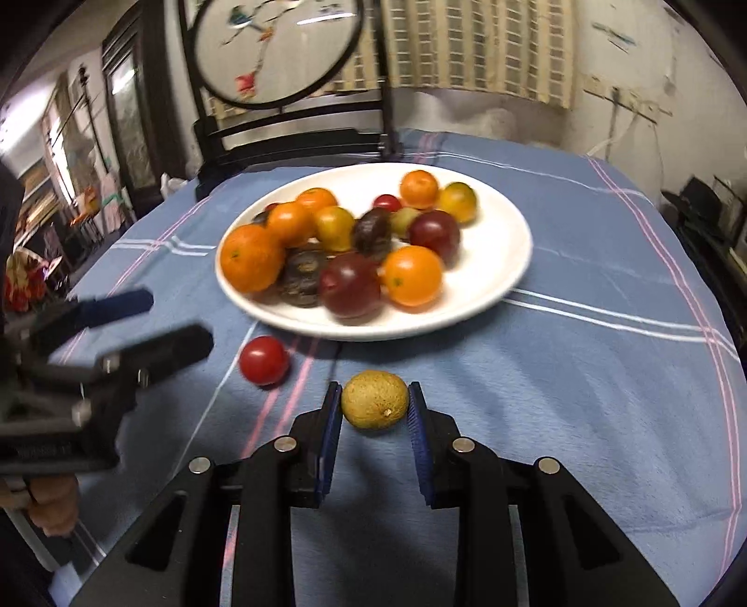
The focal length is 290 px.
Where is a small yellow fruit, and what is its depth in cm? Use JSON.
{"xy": [374, 399], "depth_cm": 11.0}
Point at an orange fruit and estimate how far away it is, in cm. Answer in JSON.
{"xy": [252, 256], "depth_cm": 15.9}
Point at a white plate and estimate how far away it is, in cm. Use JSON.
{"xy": [496, 245], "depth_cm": 21.3}
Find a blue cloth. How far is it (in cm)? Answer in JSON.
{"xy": [595, 367], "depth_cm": 14.4}
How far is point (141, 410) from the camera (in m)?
0.150
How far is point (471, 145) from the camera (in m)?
0.449
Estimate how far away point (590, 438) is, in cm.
11.6
